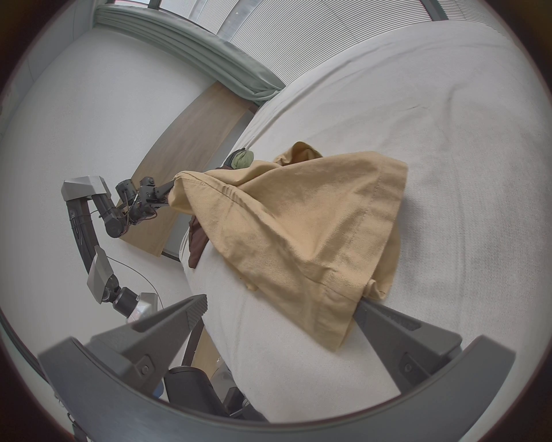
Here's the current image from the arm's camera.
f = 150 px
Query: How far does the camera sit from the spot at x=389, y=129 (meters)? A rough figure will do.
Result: 0.15 meters
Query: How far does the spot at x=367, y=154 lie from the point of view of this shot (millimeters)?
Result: 111 millimeters
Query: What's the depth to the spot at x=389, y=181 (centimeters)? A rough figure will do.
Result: 9 centimeters
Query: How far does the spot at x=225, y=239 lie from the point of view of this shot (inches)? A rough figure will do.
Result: 8 inches
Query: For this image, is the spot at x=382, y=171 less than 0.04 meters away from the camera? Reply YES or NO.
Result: NO
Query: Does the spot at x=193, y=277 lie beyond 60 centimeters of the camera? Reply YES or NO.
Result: NO
